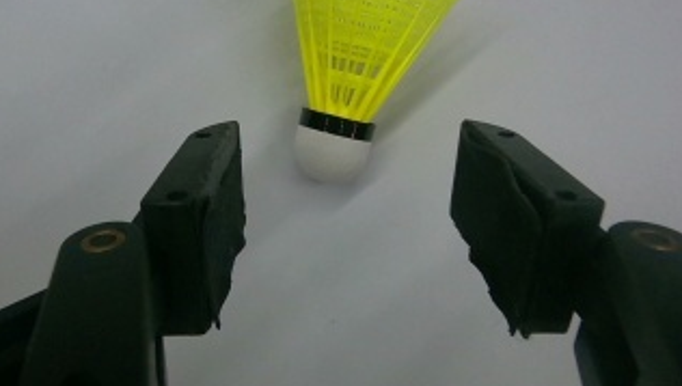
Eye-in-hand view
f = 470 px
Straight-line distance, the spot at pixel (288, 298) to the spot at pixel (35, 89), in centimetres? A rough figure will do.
12
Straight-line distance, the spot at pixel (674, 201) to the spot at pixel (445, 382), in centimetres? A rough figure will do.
12
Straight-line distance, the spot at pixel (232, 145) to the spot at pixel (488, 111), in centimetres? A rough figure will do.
12
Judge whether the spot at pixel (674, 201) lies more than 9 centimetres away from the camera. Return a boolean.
true
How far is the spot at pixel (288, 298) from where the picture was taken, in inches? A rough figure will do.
7
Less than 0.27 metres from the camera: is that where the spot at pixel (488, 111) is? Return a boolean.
true
